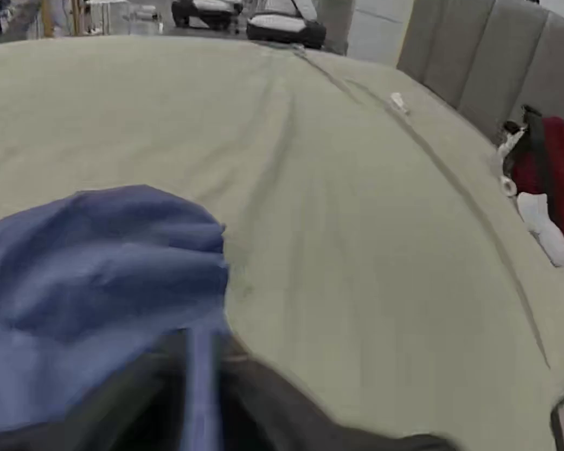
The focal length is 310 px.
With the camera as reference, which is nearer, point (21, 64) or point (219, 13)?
point (21, 64)

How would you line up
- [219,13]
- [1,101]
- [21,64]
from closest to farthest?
[1,101]
[21,64]
[219,13]

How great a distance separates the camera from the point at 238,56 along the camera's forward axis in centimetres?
63.4

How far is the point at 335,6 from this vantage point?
2.701 m

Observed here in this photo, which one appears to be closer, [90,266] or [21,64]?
[90,266]

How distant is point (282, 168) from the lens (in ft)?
1.088

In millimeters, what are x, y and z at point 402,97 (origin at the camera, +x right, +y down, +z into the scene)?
(290, -280, 650)

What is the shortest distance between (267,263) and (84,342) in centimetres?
14.3

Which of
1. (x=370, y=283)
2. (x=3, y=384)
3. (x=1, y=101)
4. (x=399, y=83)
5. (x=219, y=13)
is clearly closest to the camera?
(x=3, y=384)

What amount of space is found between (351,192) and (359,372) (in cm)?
19.1

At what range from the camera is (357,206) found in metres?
0.314

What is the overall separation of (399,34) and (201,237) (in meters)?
3.188

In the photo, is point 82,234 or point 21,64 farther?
point 21,64

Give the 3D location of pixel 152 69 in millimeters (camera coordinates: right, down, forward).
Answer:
(-229, -291, 483)

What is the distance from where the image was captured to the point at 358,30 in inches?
97.98

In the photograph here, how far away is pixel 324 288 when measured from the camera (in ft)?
0.765

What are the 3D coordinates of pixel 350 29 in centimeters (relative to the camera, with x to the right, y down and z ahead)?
(73.4, -177.5, 249.3)

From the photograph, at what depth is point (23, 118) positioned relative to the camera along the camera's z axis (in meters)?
0.289

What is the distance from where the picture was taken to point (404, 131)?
499 mm

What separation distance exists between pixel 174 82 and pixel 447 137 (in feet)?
1.685

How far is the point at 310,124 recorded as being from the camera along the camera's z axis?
43.0 centimetres

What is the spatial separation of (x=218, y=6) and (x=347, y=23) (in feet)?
4.555

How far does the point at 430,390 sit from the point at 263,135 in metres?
0.320
